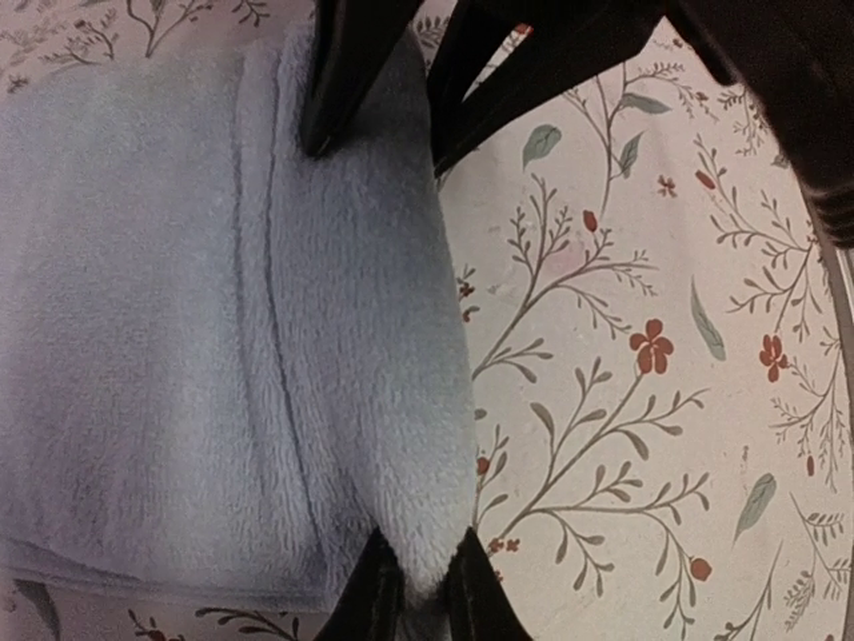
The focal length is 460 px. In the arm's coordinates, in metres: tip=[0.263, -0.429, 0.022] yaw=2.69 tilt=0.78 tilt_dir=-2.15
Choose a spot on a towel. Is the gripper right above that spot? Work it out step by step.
Towel: at (235, 387)
Spot straight below the gripper: (424, 544)
Gap right in the image ≈ -0.049 m
Gap up in the image ≈ 0.036 m
Image right, in the arm's axes = (cos(yaw), sin(yaw)) = (cos(2.69), sin(2.69)) = (-0.900, 0.436)
Image up, in the arm's axes = (-sin(yaw), cos(yaw)) = (-0.436, -0.900)
Move = gap right × image right + gap up × image up = -0.049 × (-0.900, 0.436) + 0.036 × (-0.436, -0.900) = (0.028, -0.054) m
Goal = tip + move = (0.263, -0.429) + (0.028, -0.054) = (0.291, -0.483) m
Distance to move = √(0.028² + (-0.054)²) = 0.061 m
Lined up (within 0.02 m)? 0.061 ≥ 0.02, so no
